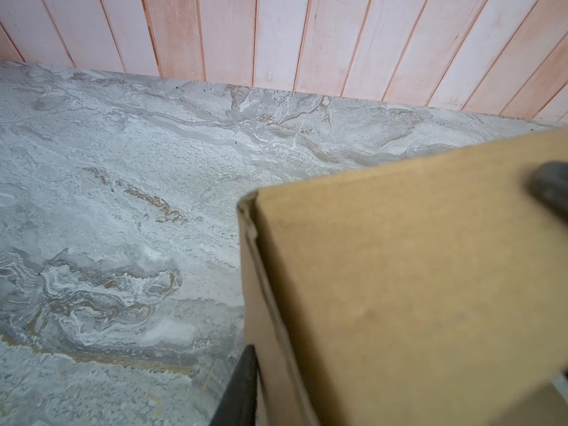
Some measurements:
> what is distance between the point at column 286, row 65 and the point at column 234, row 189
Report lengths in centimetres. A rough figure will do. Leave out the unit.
22
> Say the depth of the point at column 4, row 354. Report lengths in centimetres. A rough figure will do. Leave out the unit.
15
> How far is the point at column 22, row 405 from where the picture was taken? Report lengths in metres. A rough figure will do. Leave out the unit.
0.14
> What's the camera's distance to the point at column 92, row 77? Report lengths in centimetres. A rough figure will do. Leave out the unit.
33
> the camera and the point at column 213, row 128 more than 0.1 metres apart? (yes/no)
Yes
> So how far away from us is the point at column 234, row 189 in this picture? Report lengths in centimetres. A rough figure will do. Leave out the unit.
25
